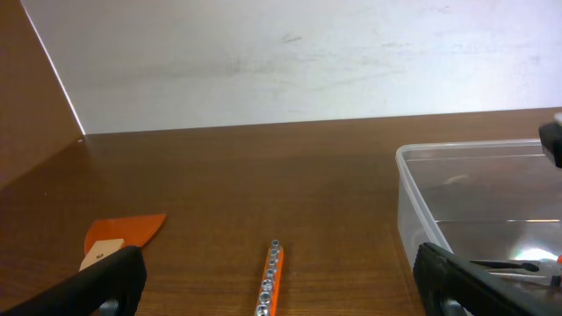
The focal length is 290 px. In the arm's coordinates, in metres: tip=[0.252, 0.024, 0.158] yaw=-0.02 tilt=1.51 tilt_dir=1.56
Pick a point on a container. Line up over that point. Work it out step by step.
Container: at (480, 193)
Going straight down, the gripper lands: below the image
Gap right in the image ≈ 0.210 m
Gap up in the image ≈ 0.190 m
Image right, in the arm's axes = (cos(yaw), sin(yaw)) = (cos(-0.02), sin(-0.02)) = (1.000, -0.020)
Image up, in the arm's axes = (-sin(yaw), cos(yaw)) = (0.020, 1.000)
Move = gap right * image right + gap up * image up = 0.210 * (1.000, -0.020) + 0.190 * (0.020, 1.000) = (0.214, 0.186) m
New position = tip + move = (0.252, 0.024) + (0.214, 0.186) = (0.466, 0.210) m
Distance to move = sqrt(0.214^2 + 0.186^2) = 0.284 m
Lined up to begin with (within 0.02 m)? 0.284 >= 0.02, so no
